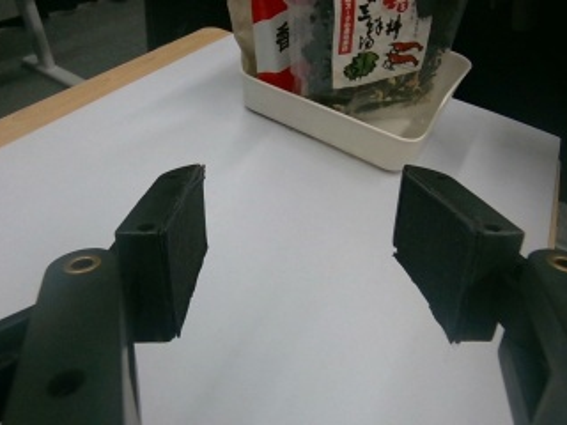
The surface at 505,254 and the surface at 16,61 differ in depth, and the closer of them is the surface at 505,254.
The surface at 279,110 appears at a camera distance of 44.4 centimeters.
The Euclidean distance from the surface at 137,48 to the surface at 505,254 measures 225.3 centimeters.
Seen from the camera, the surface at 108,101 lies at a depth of 45.5 centimeters.
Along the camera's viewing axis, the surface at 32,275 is 28.5 centimeters out.
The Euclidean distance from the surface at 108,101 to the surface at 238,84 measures 16.6 centimeters.
